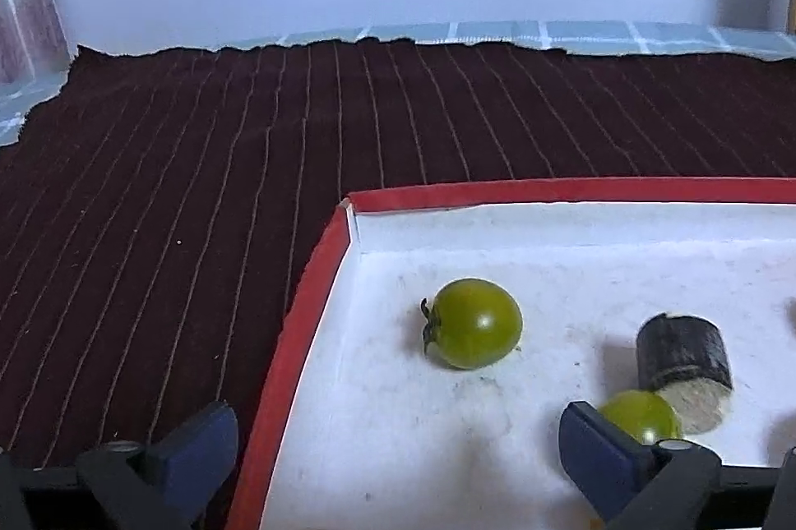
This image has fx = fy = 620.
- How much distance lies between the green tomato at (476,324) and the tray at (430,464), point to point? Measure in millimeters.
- About 53mm apart.
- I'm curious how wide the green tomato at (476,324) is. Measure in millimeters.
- Roughly 36mm.
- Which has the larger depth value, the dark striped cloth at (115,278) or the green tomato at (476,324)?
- That would be the dark striped cloth.
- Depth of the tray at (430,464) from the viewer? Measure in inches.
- It's about 8.0in away.
